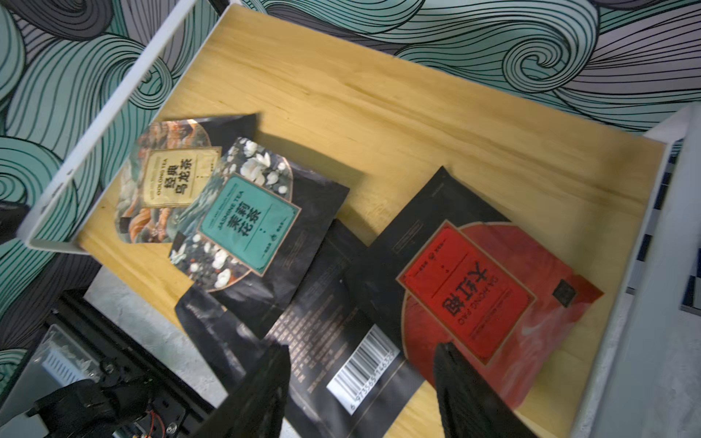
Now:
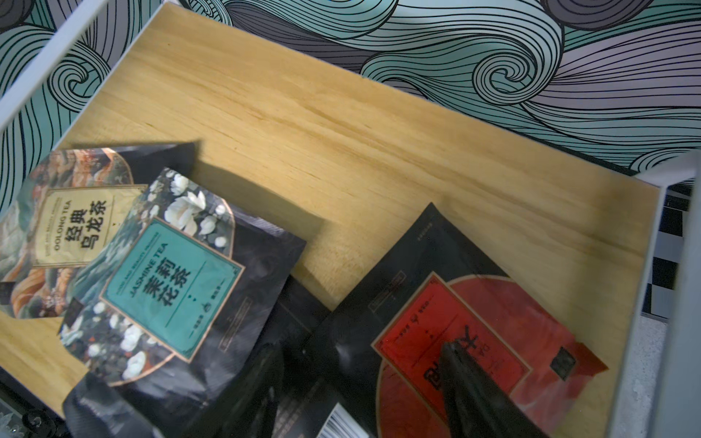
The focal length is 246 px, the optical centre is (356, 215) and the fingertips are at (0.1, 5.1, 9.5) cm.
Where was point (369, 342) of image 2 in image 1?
[394, 277]
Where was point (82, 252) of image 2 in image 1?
[176, 196]
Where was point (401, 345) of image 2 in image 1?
[421, 279]
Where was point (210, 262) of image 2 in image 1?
[275, 205]
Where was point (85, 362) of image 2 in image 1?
[189, 275]
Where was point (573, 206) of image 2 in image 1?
[580, 161]
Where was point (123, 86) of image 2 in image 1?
[200, 72]
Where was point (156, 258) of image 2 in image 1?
[236, 202]
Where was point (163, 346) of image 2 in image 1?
[243, 265]
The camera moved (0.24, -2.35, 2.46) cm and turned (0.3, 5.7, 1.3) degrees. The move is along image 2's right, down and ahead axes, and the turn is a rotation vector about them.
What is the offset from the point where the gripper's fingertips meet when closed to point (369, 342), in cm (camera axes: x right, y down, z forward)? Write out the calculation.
Match in image 1: (394, 277)
Lens distortion: small
Corrected for the turn = (394, 277) rotated by (-0.3, -5.7, -1.3) degrees = (371, 277)
Parallax in y = 277 − 342 = -65 px
Pixels from centre = 277 − 215 = 62 px
Depth = (focal length × move down − pixels from centre × move ahead) ÷ parallax = (246 × (-2.35) − 62 × 2.46) ÷ (-65) = (-578.1 − 152.52) ÷ (-65) = -730.62 ÷ (-65) = 11.2 cm
Right of the camera ≈ 0.6 cm
Down from the camera ≈ 5.4 cm
Offset = (right, down, depth) − fingertips = (0.6, 5.4, 11.2) − (0.1, 5.1, 9.5) = (0.5, 0.3, 1.7) cm
Between the fingers? maybe
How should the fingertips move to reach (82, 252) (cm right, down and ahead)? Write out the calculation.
Match in image 1: (176, 196)
Lens distortion: small
Corrected for the turn = (176, 196) rotated by (-0.3, -5.7, -1.3) degrees = (135, 200)
Parallax in x = 135 − 82 = 53 px
Pixels from centre = 135 − 356 = -221 px
Depth = (focal length × move right − pixels from centre × move ahead) ÷ parallax = (246 × 0.24 − (-221) × 2.46) ÷ 53 = (59.04 − (-543.66)) ÷ 53 = 602.7 ÷ 53 = 11.4 cm
Right of the camera = (x − centre x) × depth ÷ focal length = (82 − 356) × 11.4 ÷ 246 = -12.7 cm
Down from the camera = (y − centre y) × depth ÷ focal length = (252 − 215) × 11.4 ÷ 246 = 1.7 cm
Offset = (right, down, depth) − fingertips = (-12.7, 1.7, 11.4) − (0.1, 5.1, 9.5) = (-12.8, -3.4, 1.9) cm
Between the fingers? no
